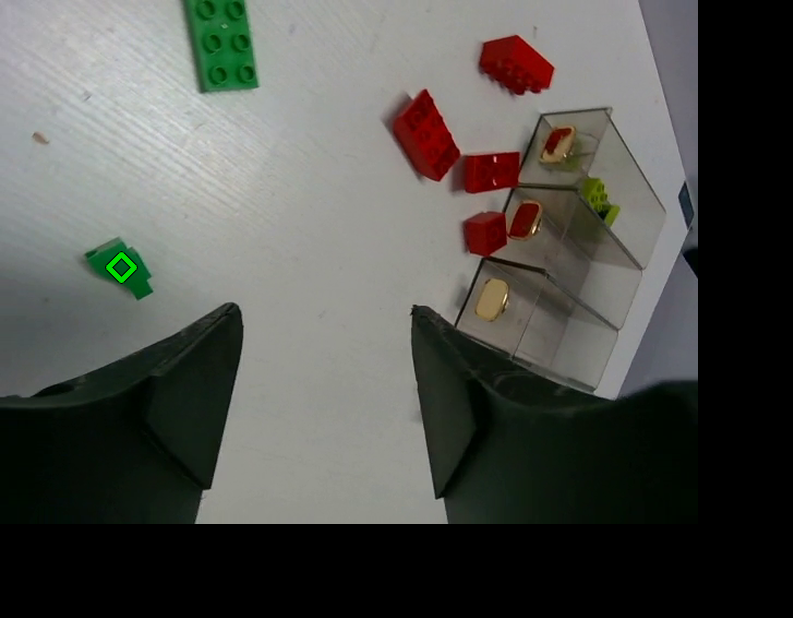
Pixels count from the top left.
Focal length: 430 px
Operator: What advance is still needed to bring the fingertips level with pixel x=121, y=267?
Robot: about 5.6 cm
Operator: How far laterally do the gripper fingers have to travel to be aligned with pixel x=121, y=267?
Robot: left: 10.8 cm
